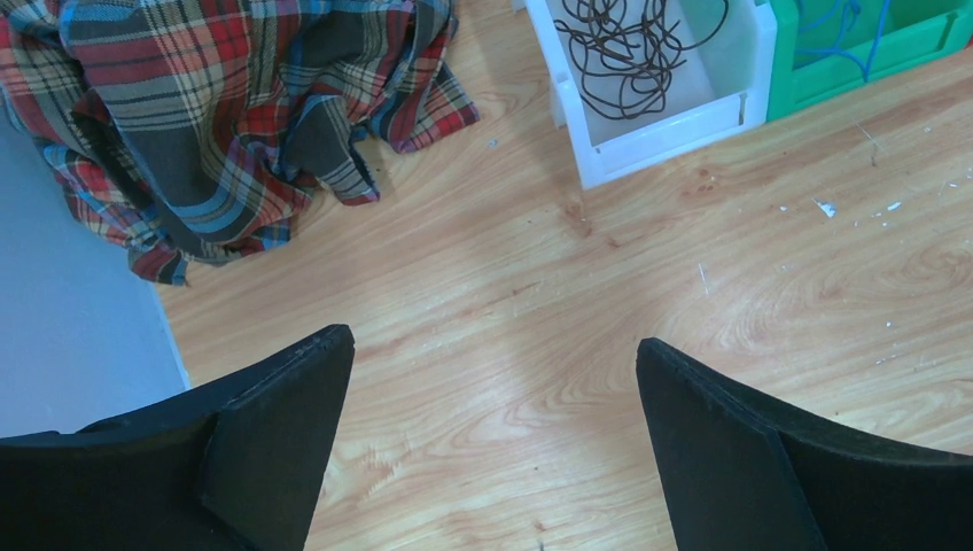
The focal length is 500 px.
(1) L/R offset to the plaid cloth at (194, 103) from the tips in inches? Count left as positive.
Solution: 5.8
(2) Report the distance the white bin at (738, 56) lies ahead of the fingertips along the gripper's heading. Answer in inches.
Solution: 8.2
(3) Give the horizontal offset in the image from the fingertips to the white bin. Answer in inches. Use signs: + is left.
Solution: -5.5
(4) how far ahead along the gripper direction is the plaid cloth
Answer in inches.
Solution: 5.2
